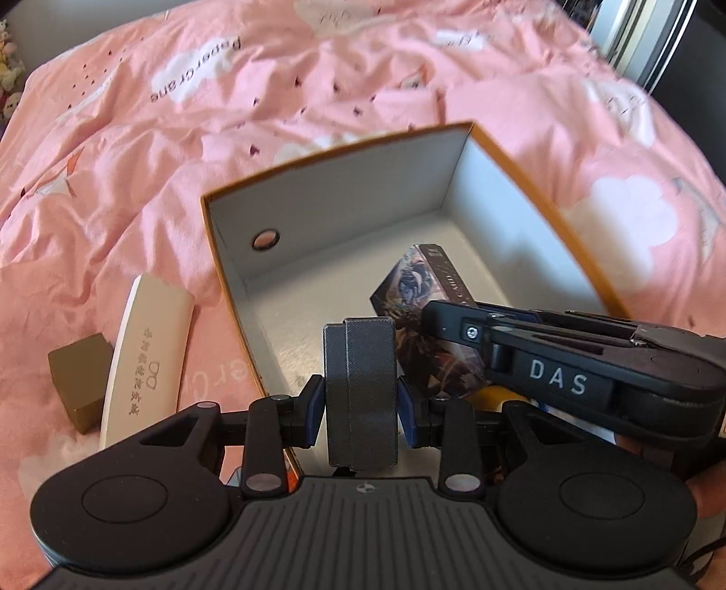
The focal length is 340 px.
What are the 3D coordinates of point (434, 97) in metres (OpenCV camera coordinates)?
(0.092, -0.269, 0.377)

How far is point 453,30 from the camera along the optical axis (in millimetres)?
551

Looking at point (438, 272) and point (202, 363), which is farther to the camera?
point (202, 363)

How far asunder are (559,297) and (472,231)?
11.1 centimetres

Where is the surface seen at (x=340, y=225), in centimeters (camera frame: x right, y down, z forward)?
(-2.1, -6.8, 28.8)

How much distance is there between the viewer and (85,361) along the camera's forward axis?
0.664 feet

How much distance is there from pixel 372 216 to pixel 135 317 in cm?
21.8

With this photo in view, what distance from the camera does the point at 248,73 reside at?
389 mm

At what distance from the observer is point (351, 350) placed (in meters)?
0.139

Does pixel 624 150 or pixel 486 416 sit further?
pixel 624 150

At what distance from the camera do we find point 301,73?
15.59 inches

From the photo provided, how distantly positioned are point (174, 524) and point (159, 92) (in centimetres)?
59.9

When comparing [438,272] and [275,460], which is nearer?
[275,460]

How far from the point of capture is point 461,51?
1.652ft

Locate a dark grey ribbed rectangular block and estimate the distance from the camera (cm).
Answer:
[360,395], 13.6 cm

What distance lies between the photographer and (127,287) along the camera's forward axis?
25.5 cm

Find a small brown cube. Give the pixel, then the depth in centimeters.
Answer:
[79,381], 18.8 centimeters

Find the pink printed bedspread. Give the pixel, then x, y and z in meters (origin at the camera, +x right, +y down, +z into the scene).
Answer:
(136,150), at (-0.282, -0.191, 0.319)

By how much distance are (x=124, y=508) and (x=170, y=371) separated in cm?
21.1

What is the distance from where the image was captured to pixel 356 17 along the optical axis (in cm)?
54.7
